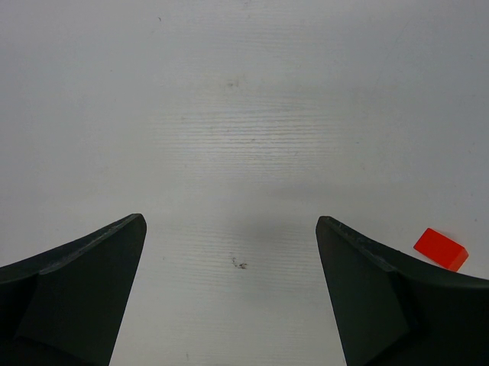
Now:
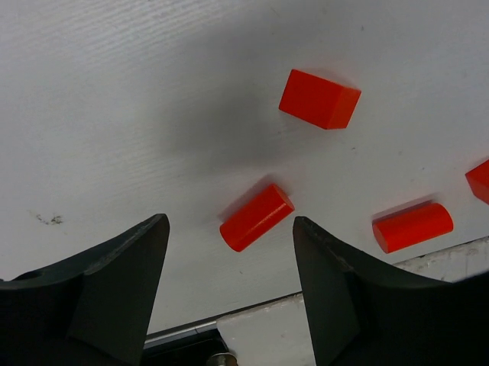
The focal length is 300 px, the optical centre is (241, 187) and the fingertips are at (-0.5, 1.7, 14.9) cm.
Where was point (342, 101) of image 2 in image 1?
[460, 256]
